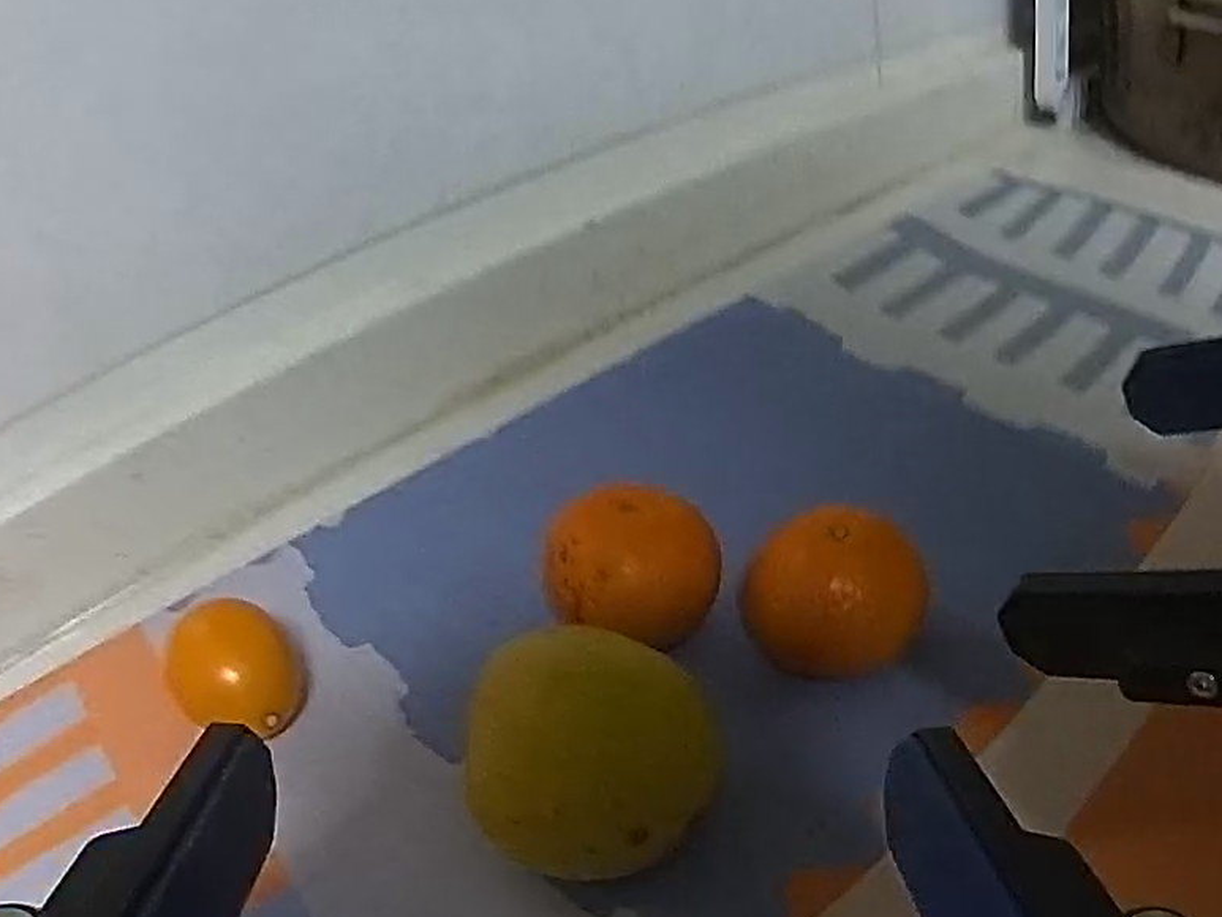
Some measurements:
Q1. What distance is the large yellow-green fruit @ column 593, row 747 from the camera at?
A) 29.7 cm
B) 54.9 cm
C) 8.7 cm
D) 16.1 cm
A1. D)

Q2. Planning a pinch grasp on the large yellow-green fruit @ column 593, row 747: how wide is it?
A) 2.3 cm
B) 1.2 cm
C) 9.0 cm
D) 4.6 cm
A2. D)

